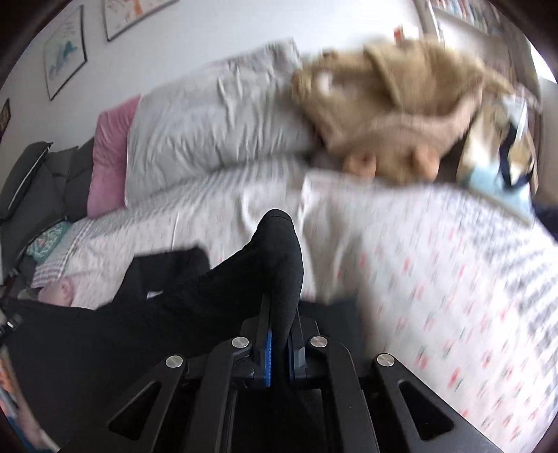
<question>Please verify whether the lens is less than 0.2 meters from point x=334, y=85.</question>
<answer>nope</answer>
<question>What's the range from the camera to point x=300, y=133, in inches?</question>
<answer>25.6</answer>
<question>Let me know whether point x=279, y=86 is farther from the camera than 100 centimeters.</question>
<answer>nope</answer>
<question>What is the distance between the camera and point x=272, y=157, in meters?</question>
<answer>0.683</answer>
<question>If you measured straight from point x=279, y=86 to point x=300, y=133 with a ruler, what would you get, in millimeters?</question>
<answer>206</answer>
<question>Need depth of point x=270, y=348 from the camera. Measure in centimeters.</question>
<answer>7.7</answer>
